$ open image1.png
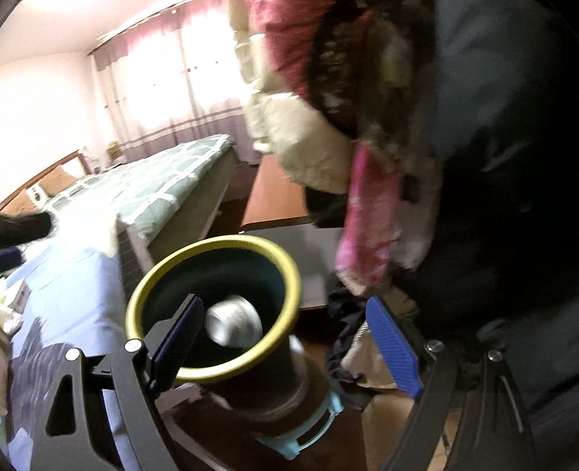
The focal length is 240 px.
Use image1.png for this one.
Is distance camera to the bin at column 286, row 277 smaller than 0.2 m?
no

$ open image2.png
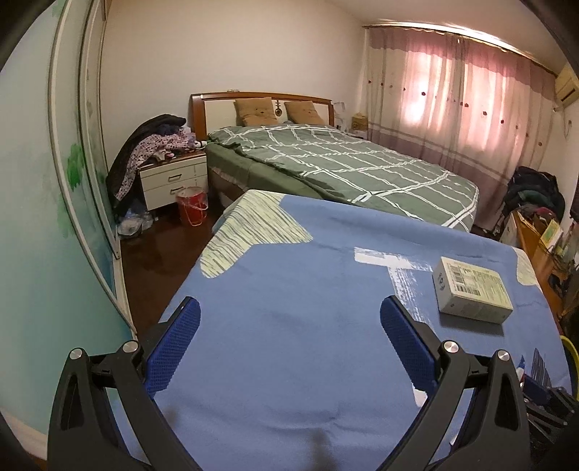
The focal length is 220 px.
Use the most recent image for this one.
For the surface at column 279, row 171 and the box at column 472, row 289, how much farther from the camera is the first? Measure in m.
1.01

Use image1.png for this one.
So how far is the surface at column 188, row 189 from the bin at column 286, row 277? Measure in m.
1.04

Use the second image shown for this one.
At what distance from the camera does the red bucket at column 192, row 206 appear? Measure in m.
1.59

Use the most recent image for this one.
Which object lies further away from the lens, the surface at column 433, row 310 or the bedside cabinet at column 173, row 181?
bedside cabinet at column 173, row 181

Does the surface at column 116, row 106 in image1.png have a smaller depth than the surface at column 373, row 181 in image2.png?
no

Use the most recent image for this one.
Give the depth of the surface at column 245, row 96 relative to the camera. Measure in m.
1.94

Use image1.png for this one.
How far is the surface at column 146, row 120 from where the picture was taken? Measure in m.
2.51

